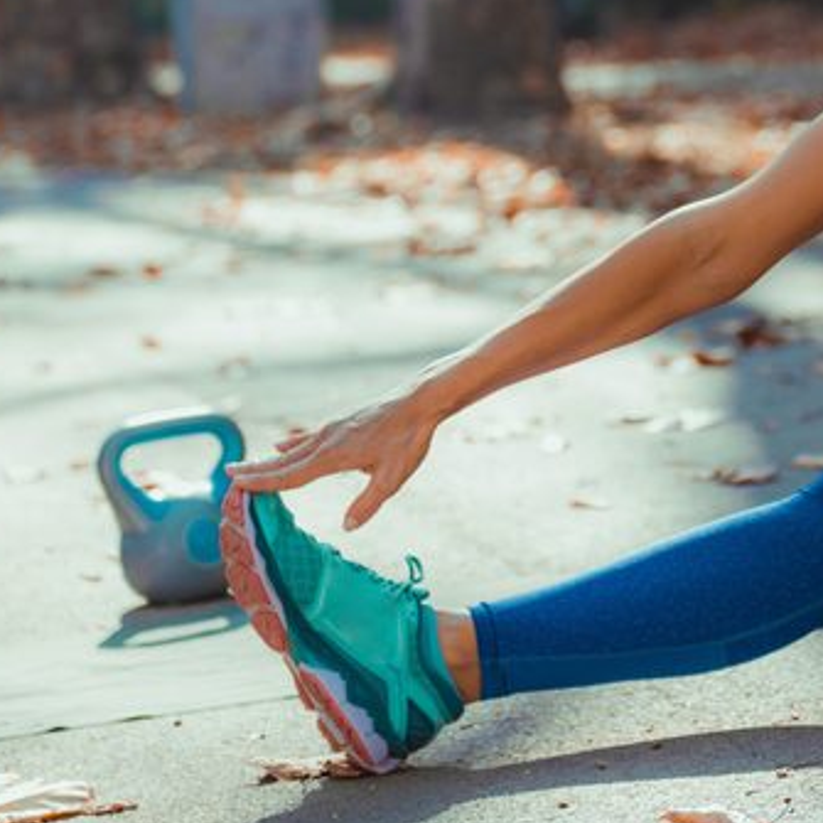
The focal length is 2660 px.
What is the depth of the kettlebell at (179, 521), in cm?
509.4
